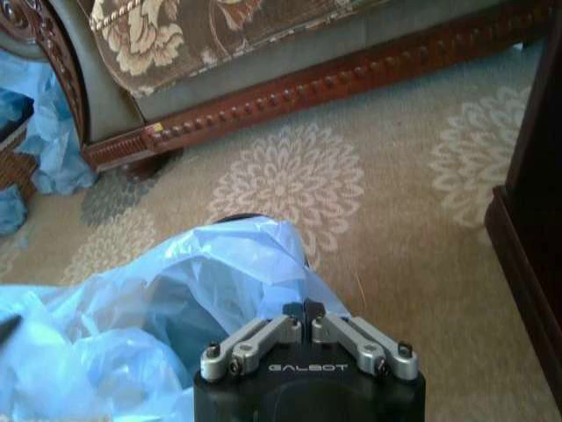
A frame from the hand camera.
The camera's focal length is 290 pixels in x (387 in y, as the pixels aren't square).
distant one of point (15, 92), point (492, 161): Point (15, 92).
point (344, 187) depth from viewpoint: 28.9 in.
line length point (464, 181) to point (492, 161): 2.9 in.
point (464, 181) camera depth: 25.1 in.
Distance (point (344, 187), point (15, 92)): 53.0 in.
